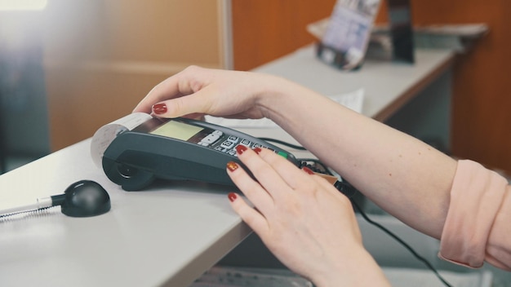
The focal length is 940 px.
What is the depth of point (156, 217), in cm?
86.1
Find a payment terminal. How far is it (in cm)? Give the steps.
Position in the image: (176, 153)
Opposite edges: (101, 160), (292, 155)
Size in the image = √((292 - 101)² + (160 - 155)²) = 191 px
Physical size ≈ 18.4 cm
Distance from the camera = focal length × physical size / size in the image = 940 × 18.4 / 191 = 90.6 cm
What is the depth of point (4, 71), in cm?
100.1
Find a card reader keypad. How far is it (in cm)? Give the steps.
Position in the image: (226, 143)
Opposite edges: (198, 142), (266, 147)
Size in the image = √((266 - 198)² + (147 - 142)²) = 68 px
Physical size ≈ 6.6 cm
Distance from the camera = focal length × physical size / size in the image = 940 × 6.6 / 68 = 91.2 cm
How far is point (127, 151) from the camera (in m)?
0.900
